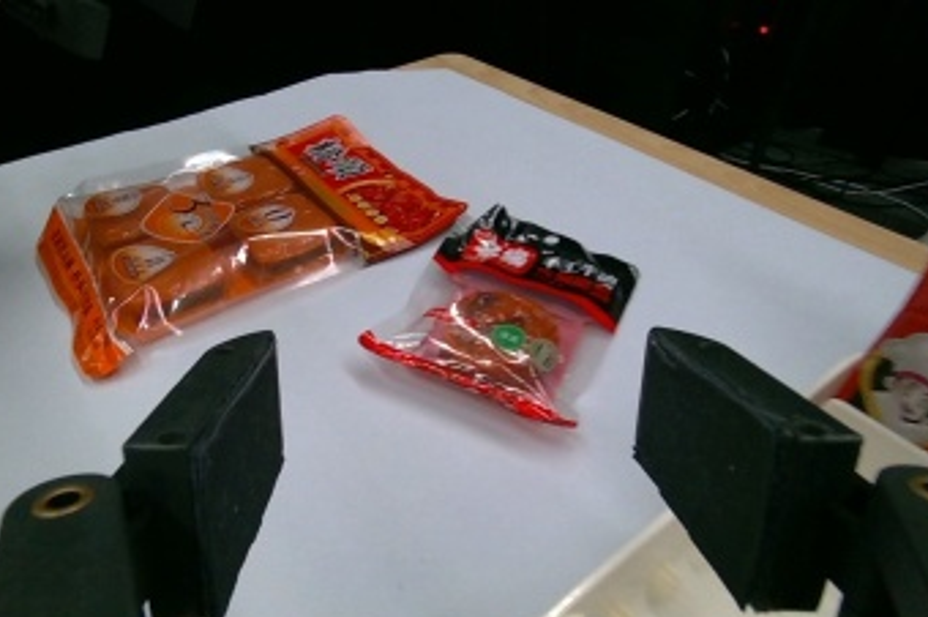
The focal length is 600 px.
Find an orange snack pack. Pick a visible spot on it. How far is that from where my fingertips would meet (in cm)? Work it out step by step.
Where the fingertips would meet: at (458, 362), depth: about 11.2 cm
Orange snack pack: at (167, 244), depth: about 36.8 cm
Forward = object depth - fingertip depth = 36.8 - 11.2 = 25.6 cm
Right of the fingertips: about -16.0 cm
Down from the fingertips: about -5.8 cm
Distance = sqrt(forward^2 + right^2 + down^2) = sqrt(25.6^2 + (-16.0)^2 + (-5.8)^2) = 30.7 cm
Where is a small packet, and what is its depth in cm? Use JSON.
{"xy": [519, 290], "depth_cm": 33.6}
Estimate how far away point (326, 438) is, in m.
0.284
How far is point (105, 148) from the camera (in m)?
0.510
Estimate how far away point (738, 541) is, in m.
0.074
